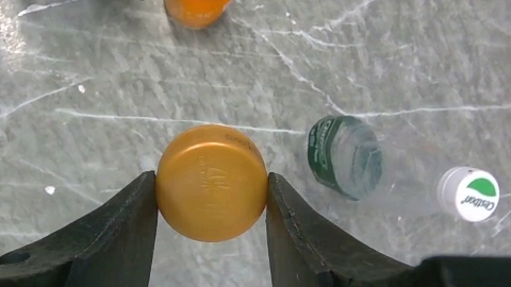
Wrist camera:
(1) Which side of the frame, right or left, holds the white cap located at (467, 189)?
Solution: Right
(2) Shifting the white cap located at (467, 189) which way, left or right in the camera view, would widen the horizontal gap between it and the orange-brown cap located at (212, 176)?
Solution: Right
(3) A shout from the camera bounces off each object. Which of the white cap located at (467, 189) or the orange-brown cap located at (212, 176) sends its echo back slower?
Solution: The white cap
